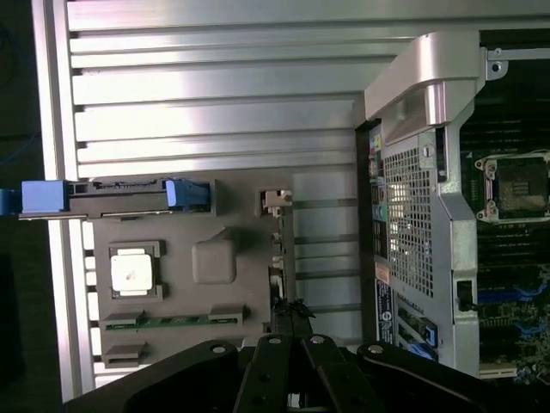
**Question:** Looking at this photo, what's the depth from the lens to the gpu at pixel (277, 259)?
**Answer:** 12.0in

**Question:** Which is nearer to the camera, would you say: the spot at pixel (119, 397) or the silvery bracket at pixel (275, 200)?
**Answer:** The spot at pixel (119, 397)

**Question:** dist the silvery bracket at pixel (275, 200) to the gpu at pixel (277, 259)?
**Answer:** 2.9in

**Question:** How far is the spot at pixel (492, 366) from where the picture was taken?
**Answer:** 14.2in

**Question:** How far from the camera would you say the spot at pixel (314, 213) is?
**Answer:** 15.0in

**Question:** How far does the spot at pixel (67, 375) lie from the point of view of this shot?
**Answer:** 14.9in

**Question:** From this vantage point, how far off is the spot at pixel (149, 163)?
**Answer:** 14.8in

